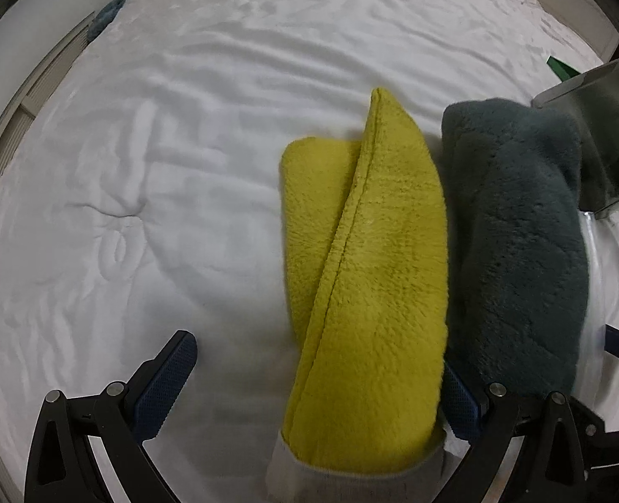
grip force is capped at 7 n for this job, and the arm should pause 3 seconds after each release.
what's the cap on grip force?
the grip force is capped at 7 n.
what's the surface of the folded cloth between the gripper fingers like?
soft and fuzzy
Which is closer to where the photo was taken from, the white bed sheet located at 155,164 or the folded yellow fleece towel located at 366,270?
The folded yellow fleece towel
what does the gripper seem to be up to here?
it looks like it's picking up or placing a folded cloth.
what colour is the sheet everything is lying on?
the sheet is white.
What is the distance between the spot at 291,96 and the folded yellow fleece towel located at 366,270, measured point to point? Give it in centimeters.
Approximately 14.3 cm
